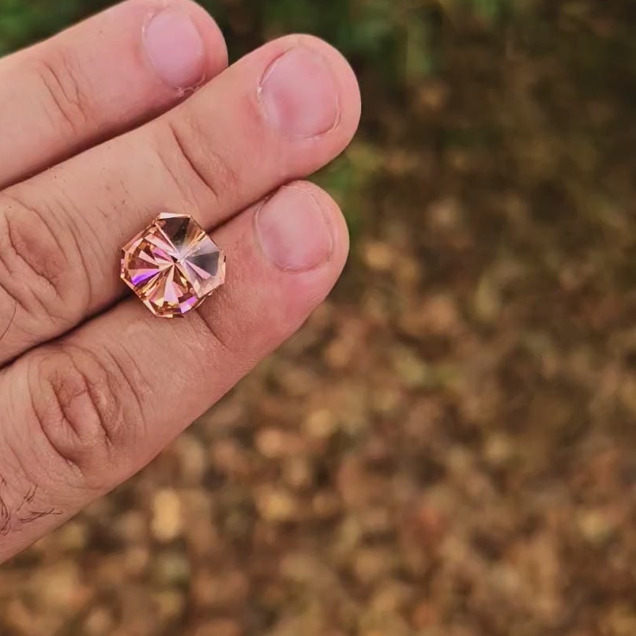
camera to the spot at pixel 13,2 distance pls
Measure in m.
0.322 m
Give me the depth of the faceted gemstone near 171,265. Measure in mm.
242 mm
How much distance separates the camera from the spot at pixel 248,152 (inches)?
9.5 in
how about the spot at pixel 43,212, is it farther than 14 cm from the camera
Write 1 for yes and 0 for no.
1
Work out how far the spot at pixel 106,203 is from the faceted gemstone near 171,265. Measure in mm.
14 mm
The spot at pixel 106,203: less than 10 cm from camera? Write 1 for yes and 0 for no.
0
